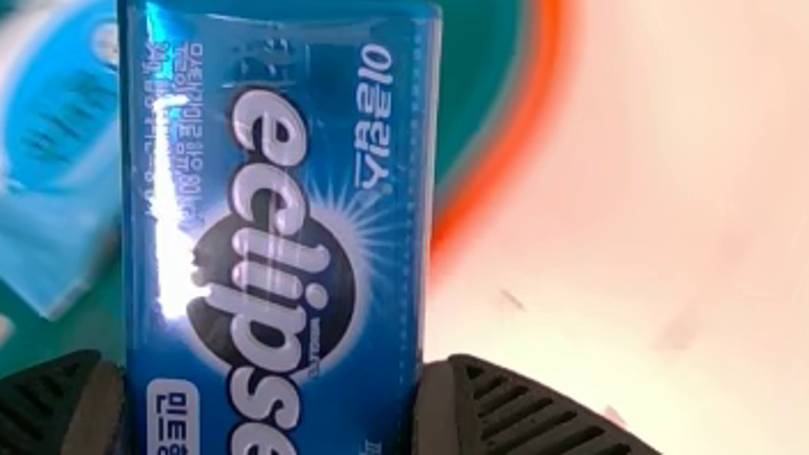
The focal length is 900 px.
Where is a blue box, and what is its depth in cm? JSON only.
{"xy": [279, 116], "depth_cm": 10.9}
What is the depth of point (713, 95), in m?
0.29
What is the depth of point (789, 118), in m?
0.30
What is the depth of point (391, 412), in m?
0.12
